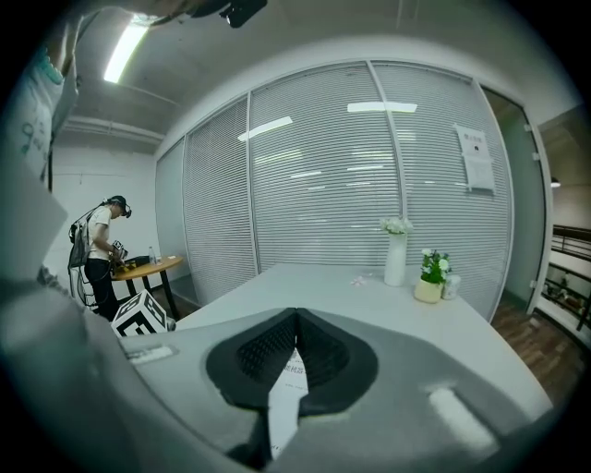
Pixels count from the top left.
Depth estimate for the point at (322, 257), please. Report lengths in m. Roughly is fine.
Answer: 0.98 meters.
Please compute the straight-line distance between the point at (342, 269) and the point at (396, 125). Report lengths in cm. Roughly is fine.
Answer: 107 centimeters.
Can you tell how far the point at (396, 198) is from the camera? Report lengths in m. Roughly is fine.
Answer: 0.77 meters.
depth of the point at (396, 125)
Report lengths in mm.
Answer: 684 millimeters.
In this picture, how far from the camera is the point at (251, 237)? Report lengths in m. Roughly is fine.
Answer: 1.15 meters.
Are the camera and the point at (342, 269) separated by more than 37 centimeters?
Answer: Yes.
